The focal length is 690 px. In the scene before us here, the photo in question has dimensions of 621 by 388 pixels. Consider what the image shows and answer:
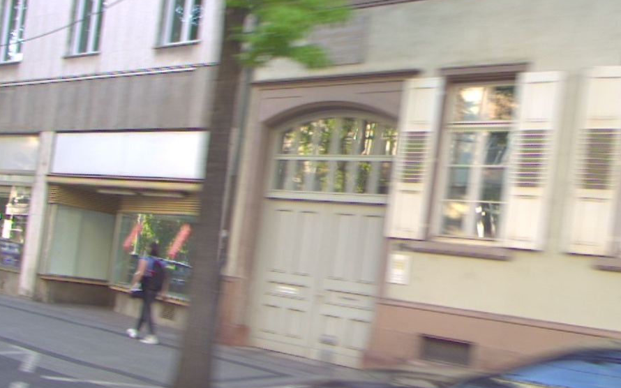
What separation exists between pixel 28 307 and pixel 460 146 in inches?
405

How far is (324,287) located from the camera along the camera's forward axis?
38.4 feet

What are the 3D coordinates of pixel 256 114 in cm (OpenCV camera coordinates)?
(-91, -135, 1297)

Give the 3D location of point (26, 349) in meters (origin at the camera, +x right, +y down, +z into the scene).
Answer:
(-4.09, 2.20, 10.62)

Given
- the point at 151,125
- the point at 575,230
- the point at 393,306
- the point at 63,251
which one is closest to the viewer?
the point at 575,230

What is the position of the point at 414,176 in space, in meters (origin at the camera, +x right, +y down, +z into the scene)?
(1.56, -0.25, 10.40)

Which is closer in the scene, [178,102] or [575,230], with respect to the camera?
[575,230]

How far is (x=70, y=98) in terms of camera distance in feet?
55.4

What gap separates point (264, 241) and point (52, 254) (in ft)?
21.8

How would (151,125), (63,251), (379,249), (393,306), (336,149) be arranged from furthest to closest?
(63,251) > (151,125) > (336,149) > (379,249) > (393,306)

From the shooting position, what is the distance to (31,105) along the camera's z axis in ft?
58.9

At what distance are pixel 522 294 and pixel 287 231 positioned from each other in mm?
4864

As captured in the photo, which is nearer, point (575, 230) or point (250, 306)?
point (575, 230)

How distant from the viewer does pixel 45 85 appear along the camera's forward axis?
17.7 m

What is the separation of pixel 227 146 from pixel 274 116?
585cm

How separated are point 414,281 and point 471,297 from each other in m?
1.01

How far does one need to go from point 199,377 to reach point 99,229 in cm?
1227

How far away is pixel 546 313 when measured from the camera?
869 cm

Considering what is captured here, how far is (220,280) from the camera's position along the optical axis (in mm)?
6879

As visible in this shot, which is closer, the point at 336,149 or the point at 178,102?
the point at 336,149

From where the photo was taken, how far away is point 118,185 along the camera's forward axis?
15164 mm

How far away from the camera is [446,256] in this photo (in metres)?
9.85

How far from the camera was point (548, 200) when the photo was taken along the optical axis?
8.94 meters
